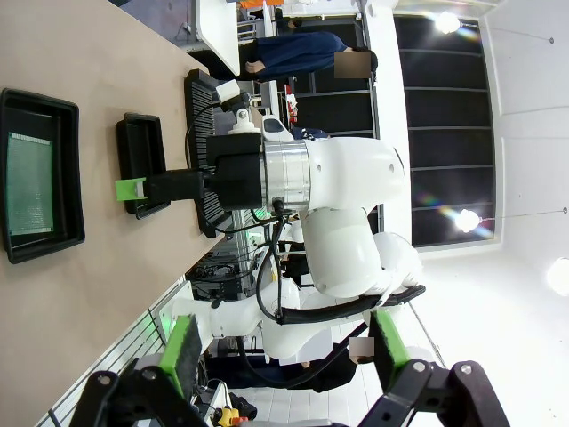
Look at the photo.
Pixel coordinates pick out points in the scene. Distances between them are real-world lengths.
The estimated distance from the spot at (494, 220) to the spot at (541, 212) is 1.4 m.
The estimated distance from the spot at (36, 240) to the spot at (165, 316) is 0.6 m.
The estimated distance from the spot at (87, 296) to the spot at (430, 32) is 6.0 m.
The distance between the lens and the spot at (541, 212) is 3.7 m.
Behind the spot at (87, 296), at a greater camera distance, sits the spot at (494, 220), by 4.7 m.
